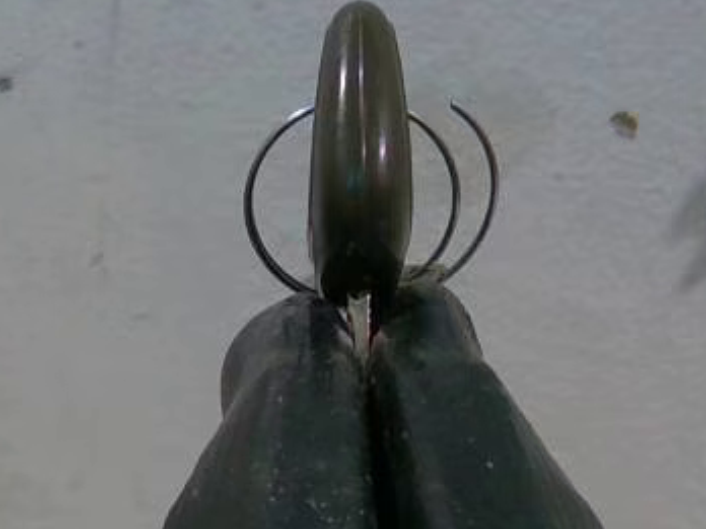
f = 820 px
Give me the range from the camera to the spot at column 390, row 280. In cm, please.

9.5cm.

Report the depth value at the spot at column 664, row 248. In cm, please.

25.3cm.

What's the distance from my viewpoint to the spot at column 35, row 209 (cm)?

33.4cm.

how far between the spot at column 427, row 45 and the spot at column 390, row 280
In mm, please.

178mm.

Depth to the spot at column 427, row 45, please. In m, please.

0.258m.

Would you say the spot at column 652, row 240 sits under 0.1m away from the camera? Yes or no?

No.

